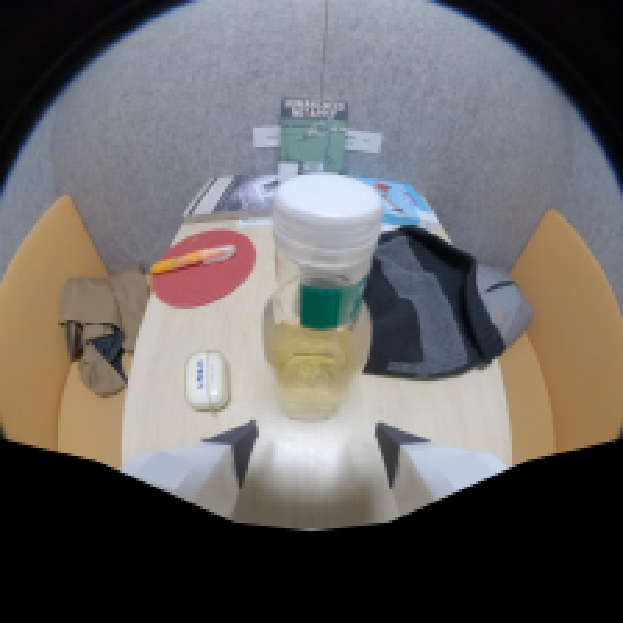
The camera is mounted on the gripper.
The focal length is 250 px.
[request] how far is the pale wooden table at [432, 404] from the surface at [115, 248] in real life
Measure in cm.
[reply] 97 centimetres
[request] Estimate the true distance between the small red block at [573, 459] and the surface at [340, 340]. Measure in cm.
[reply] Not found
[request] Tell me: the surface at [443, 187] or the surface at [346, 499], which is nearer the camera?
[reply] The surface at [346, 499]
